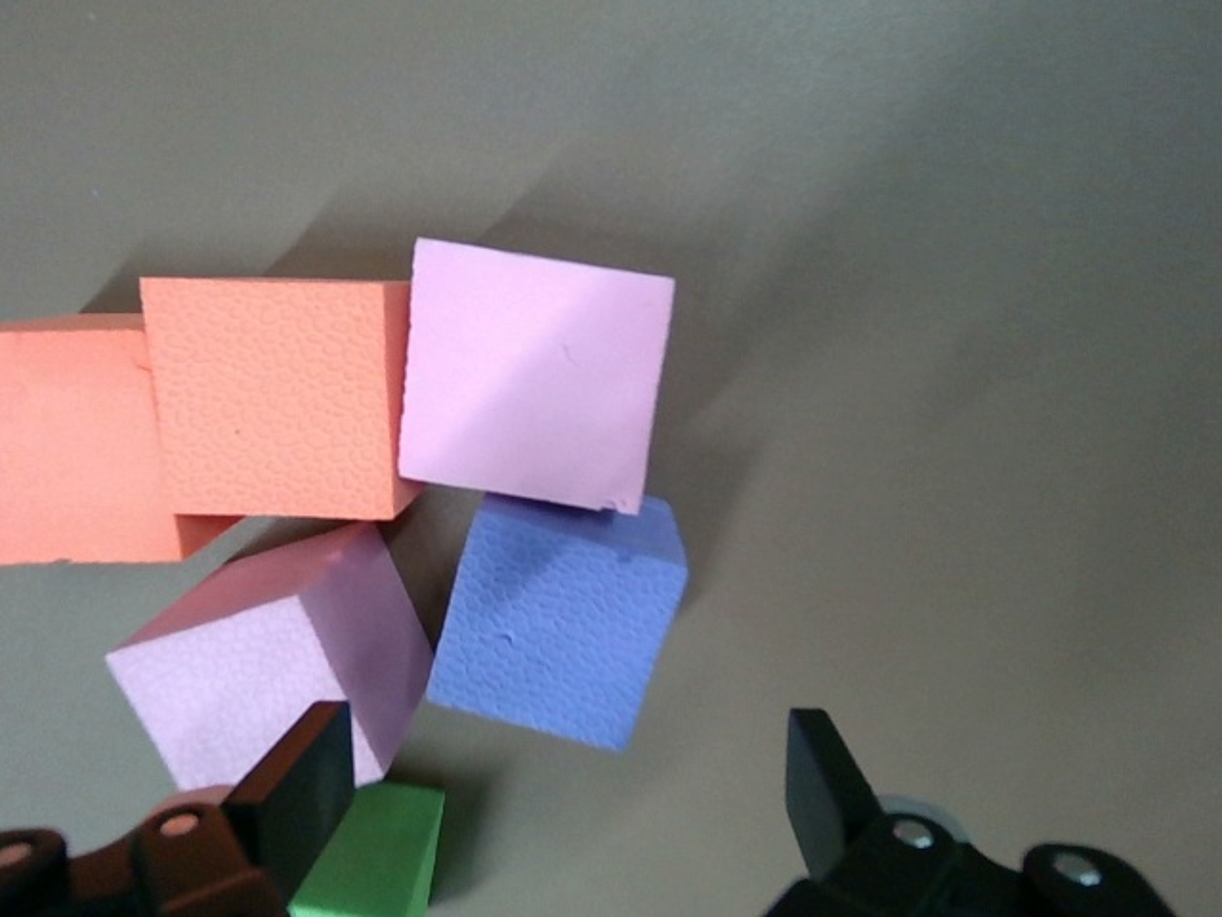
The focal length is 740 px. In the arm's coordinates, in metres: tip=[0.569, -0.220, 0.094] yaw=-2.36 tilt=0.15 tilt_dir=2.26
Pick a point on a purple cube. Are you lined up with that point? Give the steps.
Purple cube: pixel (558, 621)
Spot straight below the gripper: (581, 656)
Gap right in the picture ≈ -0.006 m
Gap up in the picture ≈ 0.010 m
Picture right, in the arm's axes = (cos(yaw), sin(yaw)) = (cos(-2.36), sin(-2.36)) = (-0.710, -0.704)
Picture up, in the arm's axes = (-sin(yaw), cos(yaw)) = (0.704, -0.710)
Move = gap right · picture right + gap up · picture up = -0.006 · (-0.710, -0.704) + 0.010 · (0.704, -0.710) = (0.011, -0.003) m
New position = tip + move = (0.569, -0.220) + (0.011, -0.003) = (0.580, -0.223) m
Distance to move = √(0.011² + (-0.003)²) = 0.011 m
Lined up (within 0.02 m)? 0.011 < 0.02, so yes
